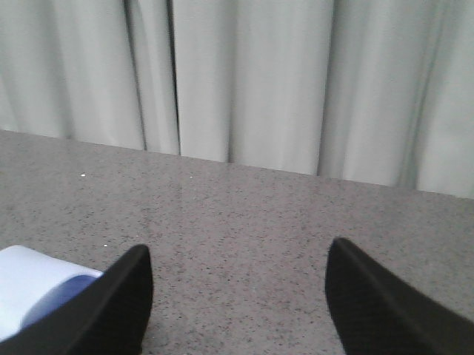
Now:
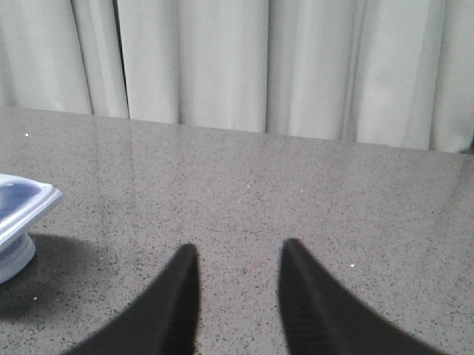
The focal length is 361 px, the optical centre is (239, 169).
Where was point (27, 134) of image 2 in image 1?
[83, 175]
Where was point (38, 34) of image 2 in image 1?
[96, 73]
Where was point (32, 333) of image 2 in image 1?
out of view
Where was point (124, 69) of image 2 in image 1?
[177, 109]
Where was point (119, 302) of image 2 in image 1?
out of view
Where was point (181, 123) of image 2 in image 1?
[230, 161]
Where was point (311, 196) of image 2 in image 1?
hidden
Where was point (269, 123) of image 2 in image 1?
[321, 165]
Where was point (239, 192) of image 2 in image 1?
[291, 255]
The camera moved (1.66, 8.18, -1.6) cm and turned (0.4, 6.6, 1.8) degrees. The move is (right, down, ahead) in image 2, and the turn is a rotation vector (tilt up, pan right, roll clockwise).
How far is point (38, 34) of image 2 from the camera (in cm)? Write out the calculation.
Same point in image 1: (96, 73)
Lens distortion: small
Corrected for the turn = (96, 73) rotated by (-0.4, -6.6, -1.8) degrees = (43, 76)
Disparity in y = 76 − 34 = 42 px
Pixels from centre = 76 − 169 = -93 px
Depth = (focal length × move down − pixels from centre × move ahead) / disparity = (361 × 8.18 − (-93) × (-1.6)) / 42 = (2952.98 − 148.8) / 42 = 2804.18 / 42 = 66.8 cm
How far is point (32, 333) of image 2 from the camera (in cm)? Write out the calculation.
Same point in image 1: out of view, so can't triangulate
Depth ≈ 27.9 cm
